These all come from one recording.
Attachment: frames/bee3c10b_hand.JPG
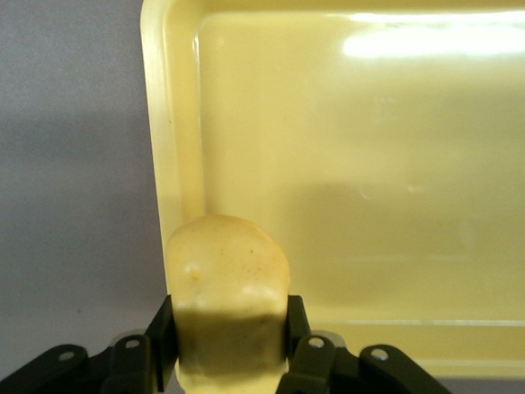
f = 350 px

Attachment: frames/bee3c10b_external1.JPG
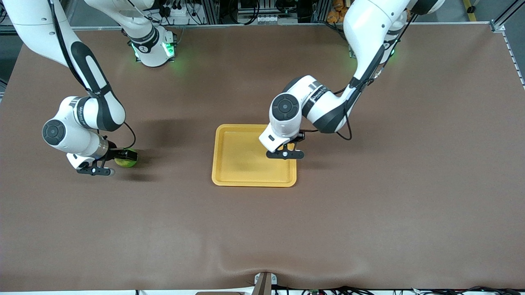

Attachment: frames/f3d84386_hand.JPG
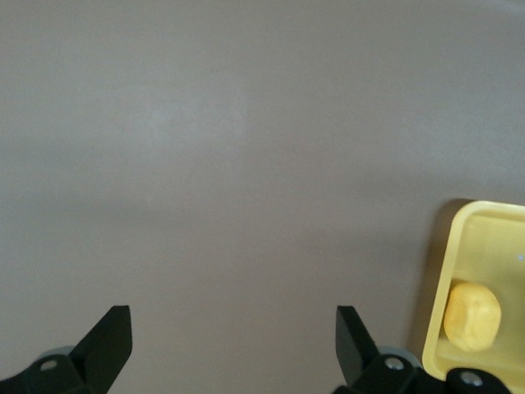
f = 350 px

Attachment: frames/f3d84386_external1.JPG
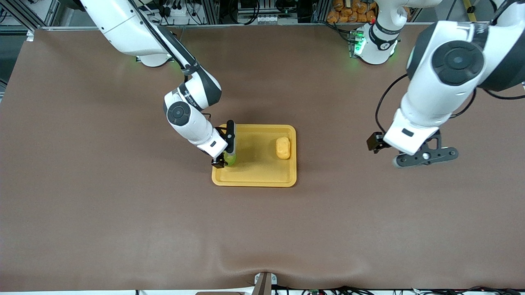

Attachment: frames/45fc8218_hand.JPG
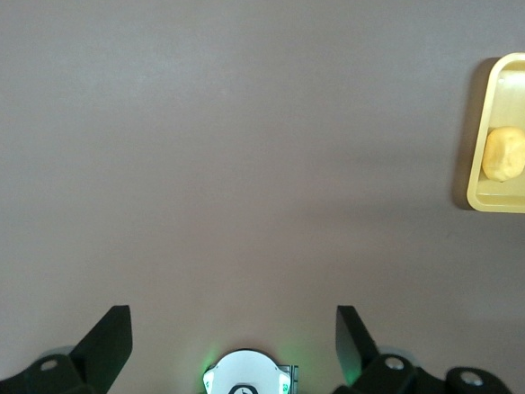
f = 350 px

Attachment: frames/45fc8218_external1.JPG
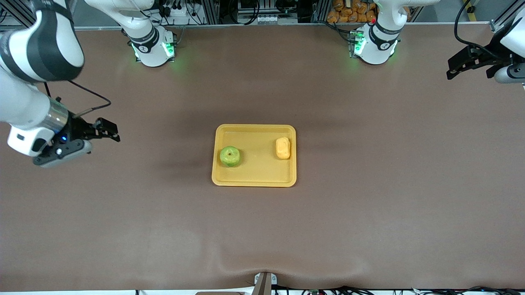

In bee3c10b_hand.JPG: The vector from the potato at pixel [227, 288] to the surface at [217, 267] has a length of 0.008m.
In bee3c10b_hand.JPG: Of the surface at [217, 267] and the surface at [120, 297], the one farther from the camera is the surface at [120, 297].
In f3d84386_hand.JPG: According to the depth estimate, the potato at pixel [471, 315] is 0.454m from the camera.
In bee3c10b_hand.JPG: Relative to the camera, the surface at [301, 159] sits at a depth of 0.239m.
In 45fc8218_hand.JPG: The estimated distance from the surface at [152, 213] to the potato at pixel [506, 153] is 0.626m.
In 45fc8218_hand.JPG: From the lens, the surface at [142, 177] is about 0.643m away.
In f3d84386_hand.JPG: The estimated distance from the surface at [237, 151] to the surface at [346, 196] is 0.168m.
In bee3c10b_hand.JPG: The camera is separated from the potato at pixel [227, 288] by 0.127m.
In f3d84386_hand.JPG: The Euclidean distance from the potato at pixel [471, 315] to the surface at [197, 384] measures 0.422m.
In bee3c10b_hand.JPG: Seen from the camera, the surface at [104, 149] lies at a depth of 0.238m.
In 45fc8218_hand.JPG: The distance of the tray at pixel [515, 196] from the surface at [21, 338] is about 1.039m.
